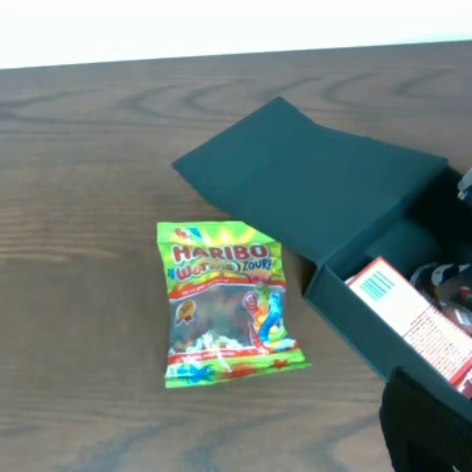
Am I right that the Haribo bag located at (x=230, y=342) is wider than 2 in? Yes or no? Yes.
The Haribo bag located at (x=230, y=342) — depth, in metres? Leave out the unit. 0.414
